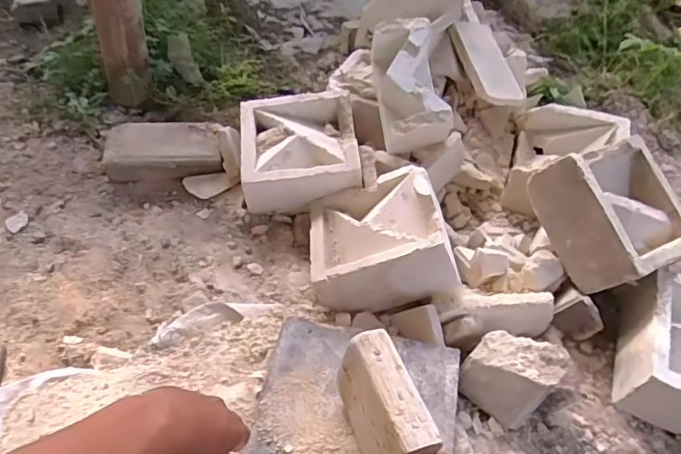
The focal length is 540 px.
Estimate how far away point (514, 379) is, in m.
0.69
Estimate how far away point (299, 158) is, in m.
0.91
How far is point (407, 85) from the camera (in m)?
0.89
